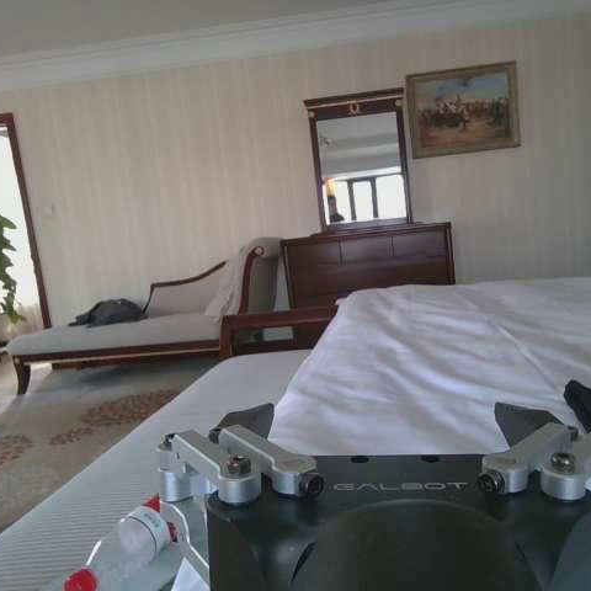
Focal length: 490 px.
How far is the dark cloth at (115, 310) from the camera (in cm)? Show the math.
Real size ≈ 46.5 cm
Edges: (77, 316), (140, 307)
Size in pixels = √((140 − 77)² + (316 − 307)²) = 64 px
Depth = focal length × real size ÷ size in pixels = 490 × 46.5 ÷ 64 = 356.0 cm
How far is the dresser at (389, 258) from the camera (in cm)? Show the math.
Real size ≈ 113.4 cm
Edges: (288, 274), (451, 249)
Size in pixels = √((451 − 288)² + (274 − 249)²) = 165 px
Depth = focal length × real size ÷ size in pixels = 490 × 113.4 ÷ 165 = 336.8 cm
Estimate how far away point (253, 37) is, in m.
3.633
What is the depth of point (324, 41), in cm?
361.2
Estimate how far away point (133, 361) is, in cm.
351.4
